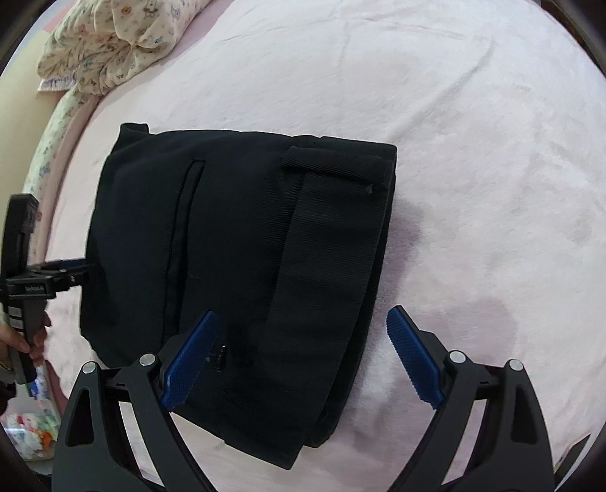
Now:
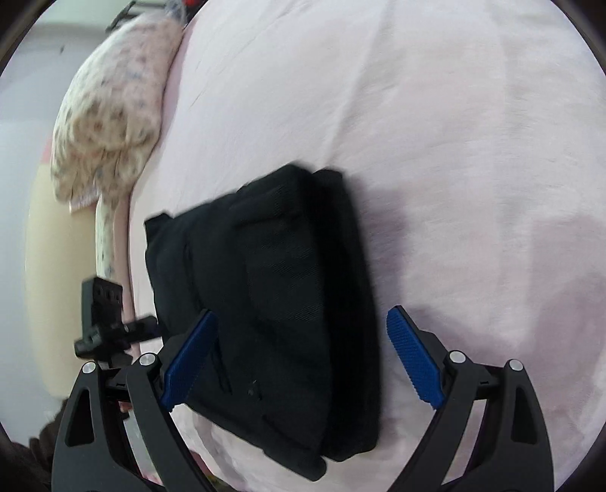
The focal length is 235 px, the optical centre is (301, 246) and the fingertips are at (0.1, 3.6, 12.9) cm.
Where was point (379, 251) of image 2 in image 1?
[389, 251]
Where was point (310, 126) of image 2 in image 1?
[360, 123]
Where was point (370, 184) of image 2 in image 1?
[400, 194]
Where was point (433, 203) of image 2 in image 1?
[444, 231]
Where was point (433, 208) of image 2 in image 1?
[443, 234]
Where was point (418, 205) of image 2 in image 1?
[432, 227]
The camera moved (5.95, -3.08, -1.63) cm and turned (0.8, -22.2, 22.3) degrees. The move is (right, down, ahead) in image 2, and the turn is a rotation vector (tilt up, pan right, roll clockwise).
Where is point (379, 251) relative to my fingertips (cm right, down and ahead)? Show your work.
Same point in image 1: (389, 251)
Lens distortion: small
Corrected for the turn = (389, 251) rotated by (-0.8, 22.2, -22.3) degrees = (509, 192)
Shift in x = 509 - 379 = 130 px
Pixels from centre = 509 - 301 = 208 px
Depth = (focal length * move right - pixels from centre * move ahead) / shift = (235 * 5.95 - 208 * (-1.63)) / 130 = (1398.25 - (-339.04)) / 130 = 1737.29 / 130 = 13.4 cm
Right of the camera ~ 4.6 cm
Down from the camera ~ 0.3 cm
From the fingertips = (right, down, depth) - fingertips = (4.6, 0.3, 13.4) - (0.1, 3.6, 12.9) = (4.5, -3.3, 0.5) cm
Between the fingers? no
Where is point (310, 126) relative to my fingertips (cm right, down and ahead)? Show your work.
Same point in image 1: (360, 123)
Lens distortion: significant, but it mostly cancels in the depth
Corrected for the turn = (360, 123) rotated by (-0.8, 22.2, -22.3) degrees = (406, 76)
Shift in x = 406 - 310 = 96 px
Pixels from centre = 406 - 301 = 105 px
Depth = (focal length * move right - pixels from centre * move ahead) / shift = (235 * 5.95 - 105 * (-1.63)) / 96 = (1398.25 - (-171.15)) / 96 = 1569.4 / 96 = 16.3 cm
Right of the camera ~ 0.7 cm
Down from the camera ~ -9.1 cm
From the fingertips = (right, down, depth) - fingertips = (0.7, -9.1, 16.3) - (0.1, 3.6, 12.9) = (0.6, -12.7, 3.4) cm
Between the fingers? no
